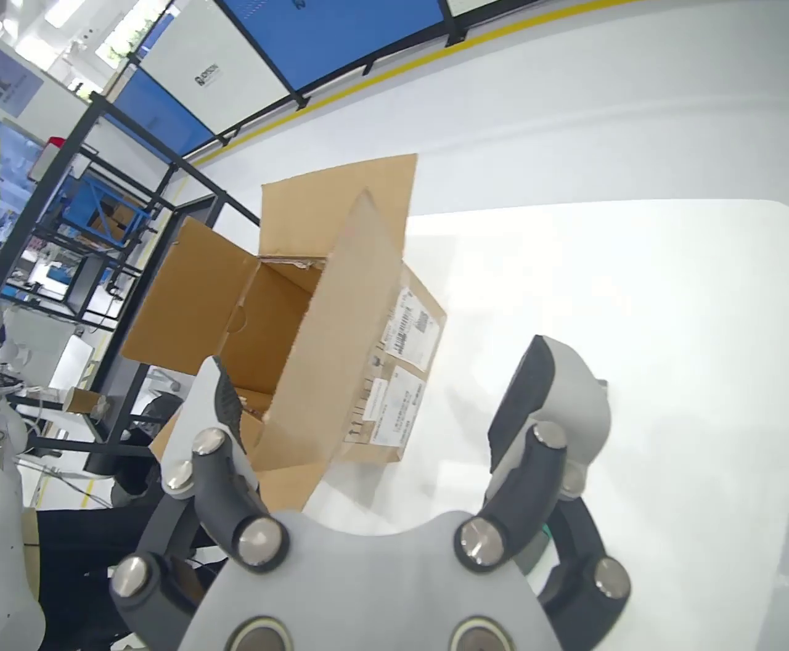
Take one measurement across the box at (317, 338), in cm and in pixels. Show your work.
Actual span ≈ 42.5 cm
Edges: (166, 367), (444, 314)
Span in the image = √((444 − 166)² + (367 − 314)²) = 283 px
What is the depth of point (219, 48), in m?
2.184
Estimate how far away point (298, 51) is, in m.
2.130
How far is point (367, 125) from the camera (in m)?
1.958
